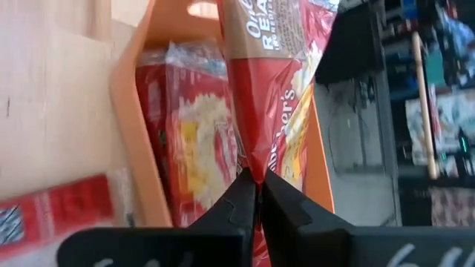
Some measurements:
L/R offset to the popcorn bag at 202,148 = Left by 42 mm.
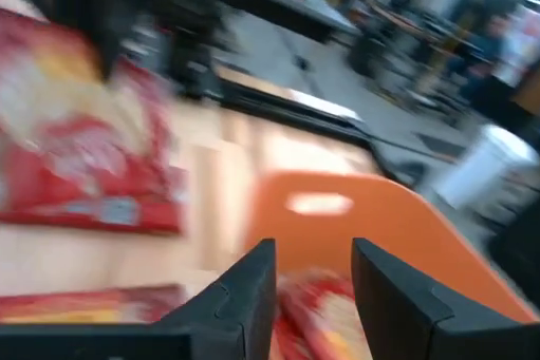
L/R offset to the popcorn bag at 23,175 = Left by 211 mm.
